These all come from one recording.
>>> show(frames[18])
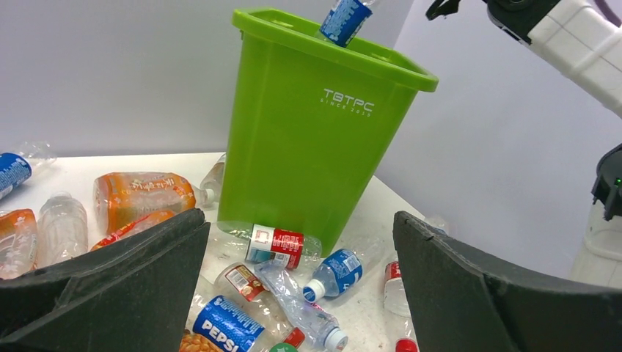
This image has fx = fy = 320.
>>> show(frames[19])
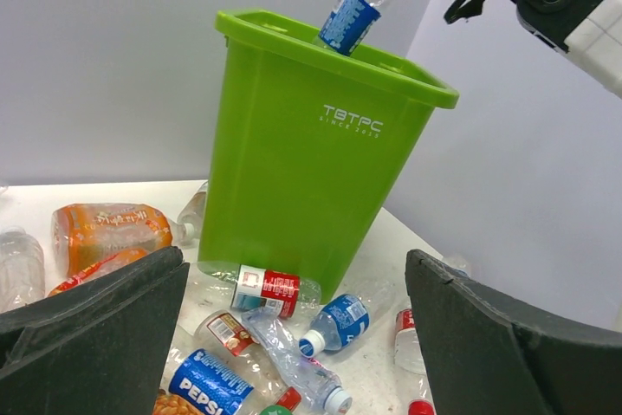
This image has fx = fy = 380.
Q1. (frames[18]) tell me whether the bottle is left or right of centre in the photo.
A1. Left.

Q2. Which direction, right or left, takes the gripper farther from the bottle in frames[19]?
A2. Right.

